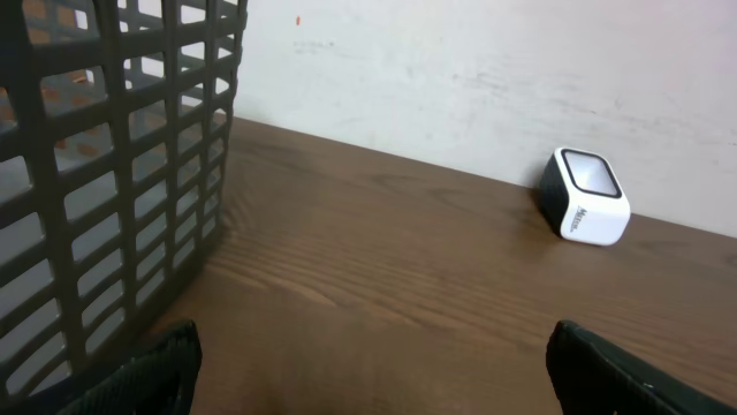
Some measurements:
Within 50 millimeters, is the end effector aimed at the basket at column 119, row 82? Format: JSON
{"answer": false}
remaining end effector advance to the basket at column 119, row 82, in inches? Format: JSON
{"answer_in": 3.4}
